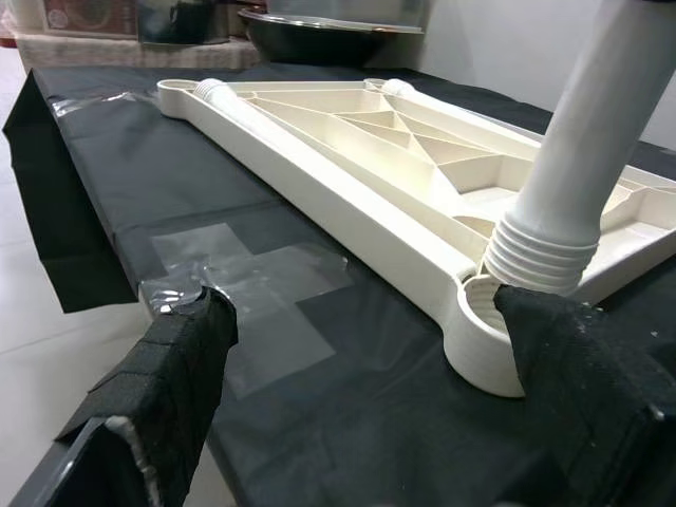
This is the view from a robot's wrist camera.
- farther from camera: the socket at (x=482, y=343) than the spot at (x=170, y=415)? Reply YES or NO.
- YES
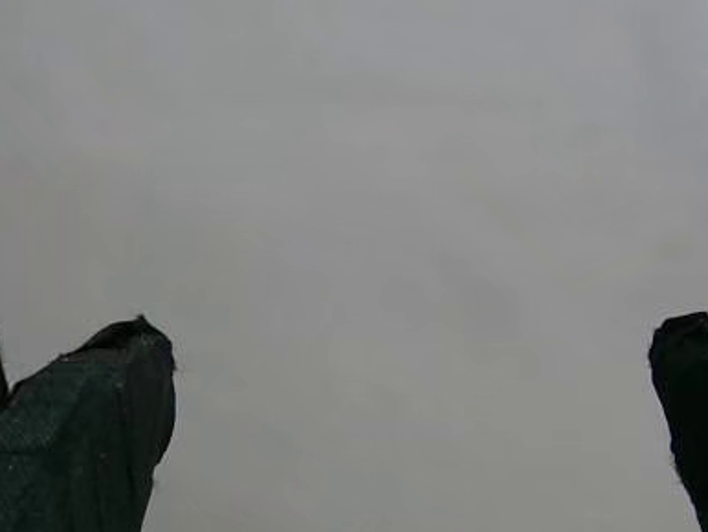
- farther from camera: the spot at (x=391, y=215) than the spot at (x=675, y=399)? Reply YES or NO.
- YES
